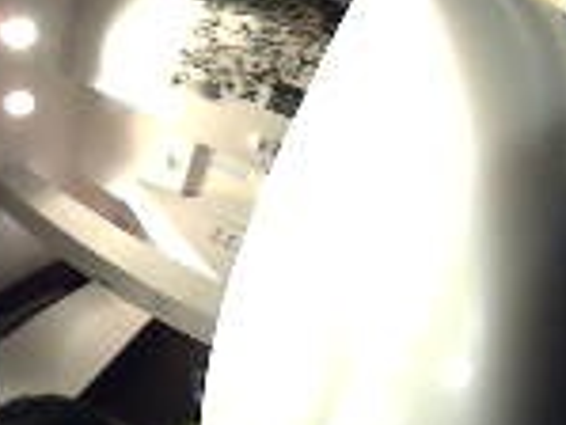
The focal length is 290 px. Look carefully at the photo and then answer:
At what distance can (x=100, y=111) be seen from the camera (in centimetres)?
325.3

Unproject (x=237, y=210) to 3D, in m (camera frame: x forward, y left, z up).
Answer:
(3.929, 0.594, 0.015)

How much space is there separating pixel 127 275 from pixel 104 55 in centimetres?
250.8

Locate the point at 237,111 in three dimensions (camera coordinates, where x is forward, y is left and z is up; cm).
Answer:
(289.6, 46.1, 103.3)

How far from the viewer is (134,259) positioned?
292.8cm

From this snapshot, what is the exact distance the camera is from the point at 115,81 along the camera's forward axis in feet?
9.165

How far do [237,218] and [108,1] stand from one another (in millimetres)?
3152

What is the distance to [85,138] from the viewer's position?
11.478ft

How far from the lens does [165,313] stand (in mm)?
3003

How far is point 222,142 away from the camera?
3099 mm

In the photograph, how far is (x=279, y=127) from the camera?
2954mm

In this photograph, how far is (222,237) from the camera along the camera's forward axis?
12.356 ft

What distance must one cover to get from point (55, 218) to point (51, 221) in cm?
6.4

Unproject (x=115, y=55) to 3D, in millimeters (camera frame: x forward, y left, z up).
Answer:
(2630, 1882, 1701)

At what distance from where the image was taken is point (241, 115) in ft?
9.569
